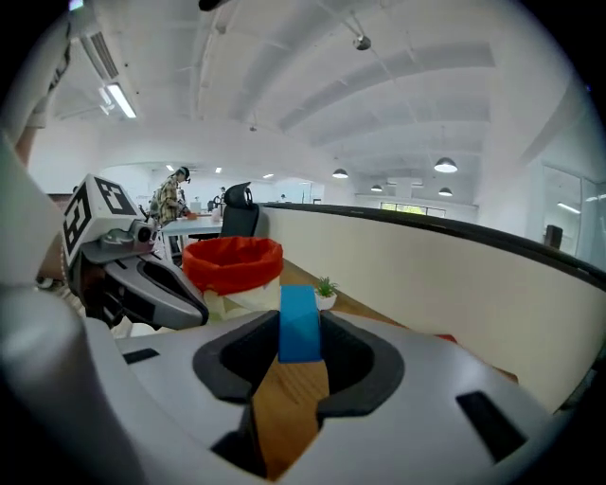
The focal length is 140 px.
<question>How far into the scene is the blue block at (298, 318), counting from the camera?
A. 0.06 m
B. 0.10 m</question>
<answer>B</answer>
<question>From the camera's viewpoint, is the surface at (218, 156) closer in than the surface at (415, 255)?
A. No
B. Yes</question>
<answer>A</answer>
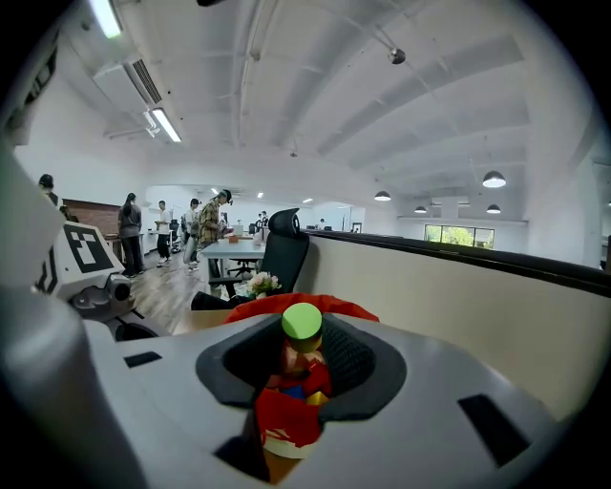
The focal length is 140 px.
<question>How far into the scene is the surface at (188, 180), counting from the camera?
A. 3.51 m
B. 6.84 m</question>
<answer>A</answer>
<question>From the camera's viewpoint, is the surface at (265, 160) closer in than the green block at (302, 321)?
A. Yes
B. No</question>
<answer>B</answer>
